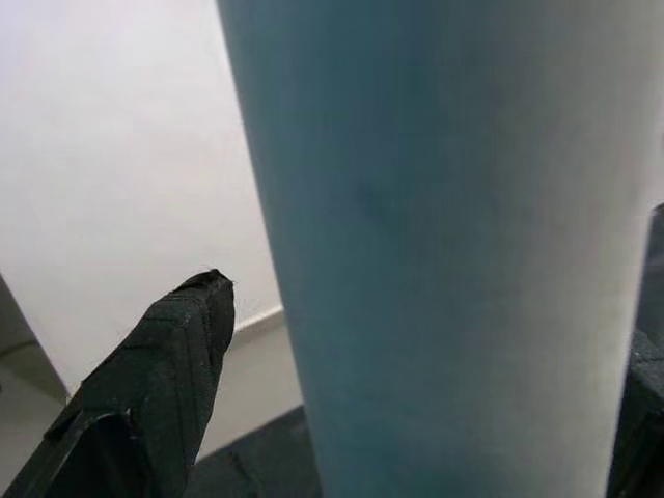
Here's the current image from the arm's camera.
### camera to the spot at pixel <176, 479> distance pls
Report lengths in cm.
about 6.8 cm

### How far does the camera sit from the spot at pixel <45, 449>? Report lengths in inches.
about 2.3 in

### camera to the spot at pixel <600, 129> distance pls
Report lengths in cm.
about 5.3 cm

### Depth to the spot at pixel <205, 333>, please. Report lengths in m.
about 0.085 m

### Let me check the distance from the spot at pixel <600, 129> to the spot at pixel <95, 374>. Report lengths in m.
about 0.081 m

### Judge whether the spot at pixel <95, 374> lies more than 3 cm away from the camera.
yep

